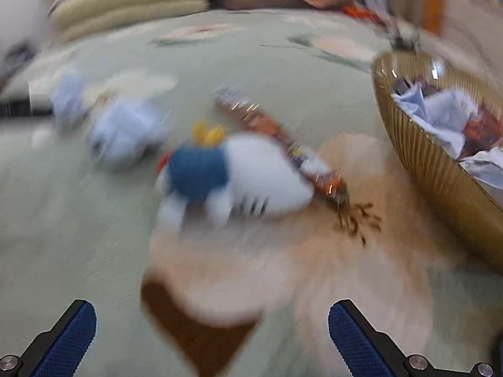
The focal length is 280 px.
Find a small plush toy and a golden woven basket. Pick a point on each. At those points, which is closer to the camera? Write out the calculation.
Small plush toy: pixel (246, 176), depth ≈ 13.5 cm
Golden woven basket: pixel (437, 168), depth ≈ 9.8 cm
Compare the depths: 9.8 < 13.5
Closer: golden woven basket
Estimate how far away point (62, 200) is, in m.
0.184
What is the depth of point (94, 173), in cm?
20.0
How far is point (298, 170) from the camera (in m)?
0.161
